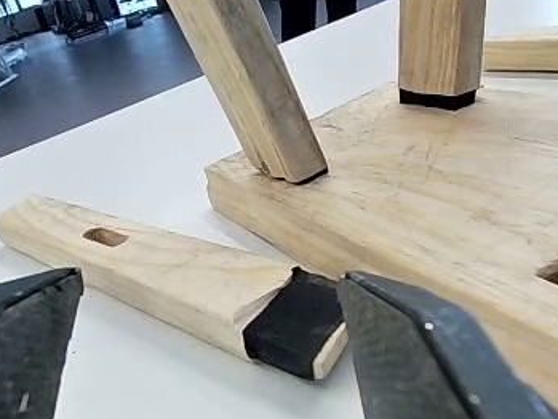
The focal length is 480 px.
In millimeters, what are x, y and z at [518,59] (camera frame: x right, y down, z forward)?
(150, -93, 339)

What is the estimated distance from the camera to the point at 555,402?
4.97 inches

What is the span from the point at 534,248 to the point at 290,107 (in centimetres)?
10.3

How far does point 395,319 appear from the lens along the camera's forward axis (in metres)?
0.075

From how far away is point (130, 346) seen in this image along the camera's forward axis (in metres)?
0.180

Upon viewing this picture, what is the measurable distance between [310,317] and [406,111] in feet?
0.501

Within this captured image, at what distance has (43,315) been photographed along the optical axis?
78 millimetres

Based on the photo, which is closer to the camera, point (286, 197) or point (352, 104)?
point (286, 197)

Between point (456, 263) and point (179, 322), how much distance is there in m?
0.096

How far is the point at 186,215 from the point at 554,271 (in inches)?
7.24

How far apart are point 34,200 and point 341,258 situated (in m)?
0.199

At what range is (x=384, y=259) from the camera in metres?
0.162

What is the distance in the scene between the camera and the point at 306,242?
19.9 cm

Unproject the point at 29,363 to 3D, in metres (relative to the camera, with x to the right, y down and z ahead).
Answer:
(-0.040, 0.025, 0.072)

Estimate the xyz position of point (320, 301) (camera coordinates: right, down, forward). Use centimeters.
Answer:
(1.3, 3.0, 15.5)

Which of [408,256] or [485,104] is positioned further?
[485,104]

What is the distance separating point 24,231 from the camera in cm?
24.9

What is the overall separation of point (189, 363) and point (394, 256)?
79 mm

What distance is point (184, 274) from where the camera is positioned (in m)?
0.177

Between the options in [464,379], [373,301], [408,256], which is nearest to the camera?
[464,379]

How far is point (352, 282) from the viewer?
0.302 ft

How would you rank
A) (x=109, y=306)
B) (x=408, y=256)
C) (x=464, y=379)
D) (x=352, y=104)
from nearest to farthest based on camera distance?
(x=464, y=379) < (x=408, y=256) < (x=109, y=306) < (x=352, y=104)
